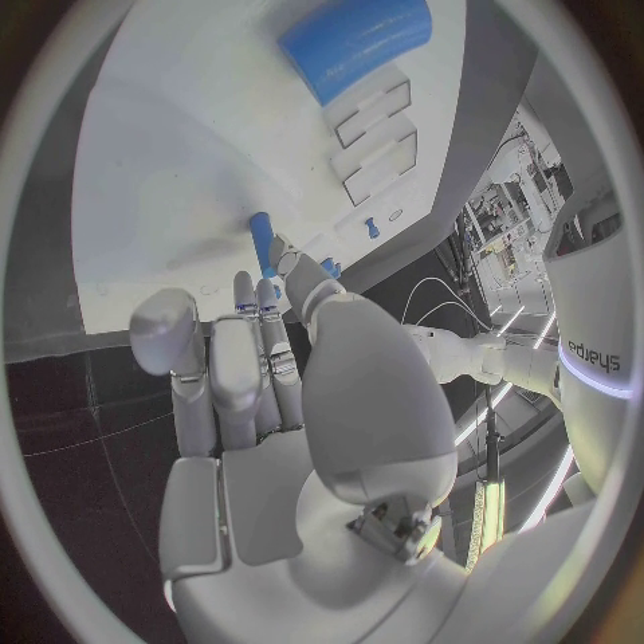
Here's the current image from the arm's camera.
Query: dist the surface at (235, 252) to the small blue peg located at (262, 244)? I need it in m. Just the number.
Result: 0.063
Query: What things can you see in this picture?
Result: A robot hand, a white table, blue objects, white pieces, another robot's white body, cables and light strips.
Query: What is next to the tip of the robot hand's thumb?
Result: A slim blue cylinder is right next to the thumb's tip.
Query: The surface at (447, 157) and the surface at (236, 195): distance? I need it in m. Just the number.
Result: 0.239
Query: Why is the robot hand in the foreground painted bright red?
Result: It isn't red; the robot hand is grey and white.
